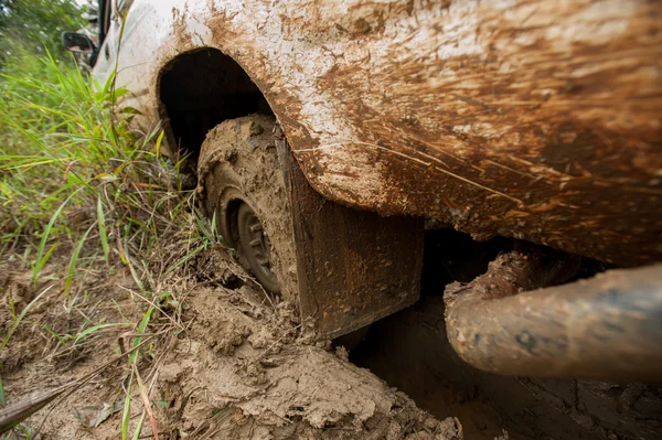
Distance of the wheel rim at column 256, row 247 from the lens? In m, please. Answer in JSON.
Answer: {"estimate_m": 1.47}
